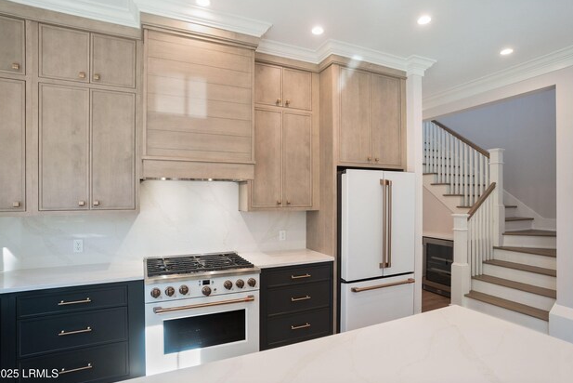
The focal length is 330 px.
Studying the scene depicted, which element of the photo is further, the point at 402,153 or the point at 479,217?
the point at 479,217

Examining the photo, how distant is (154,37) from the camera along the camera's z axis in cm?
244

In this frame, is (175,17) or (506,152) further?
(506,152)

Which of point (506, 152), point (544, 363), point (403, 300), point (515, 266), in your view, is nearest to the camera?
point (544, 363)

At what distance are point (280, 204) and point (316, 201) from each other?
1.20 feet

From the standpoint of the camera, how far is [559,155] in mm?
3229

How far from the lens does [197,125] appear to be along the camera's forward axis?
8.47 feet

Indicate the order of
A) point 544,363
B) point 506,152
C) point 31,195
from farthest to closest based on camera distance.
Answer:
point 506,152, point 31,195, point 544,363

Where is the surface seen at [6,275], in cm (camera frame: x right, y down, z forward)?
(-194, 58, 226)

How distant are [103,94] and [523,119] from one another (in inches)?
245

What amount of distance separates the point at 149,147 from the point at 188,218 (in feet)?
2.56

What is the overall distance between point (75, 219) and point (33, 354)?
3.21 ft

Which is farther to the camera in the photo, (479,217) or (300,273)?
(479,217)

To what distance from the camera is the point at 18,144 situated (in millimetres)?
2199

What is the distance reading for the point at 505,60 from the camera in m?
3.34

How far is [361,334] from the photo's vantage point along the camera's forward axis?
1277mm

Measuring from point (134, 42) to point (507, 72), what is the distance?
368 centimetres

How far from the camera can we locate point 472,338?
1.25m

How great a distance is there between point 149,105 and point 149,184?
2.36 feet

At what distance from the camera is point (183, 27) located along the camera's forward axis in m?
2.48

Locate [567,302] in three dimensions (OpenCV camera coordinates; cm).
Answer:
(265, 104, 314)

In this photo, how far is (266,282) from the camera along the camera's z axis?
2644 mm

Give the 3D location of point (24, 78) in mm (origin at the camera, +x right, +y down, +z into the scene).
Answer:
(-1771, -763, 2213)
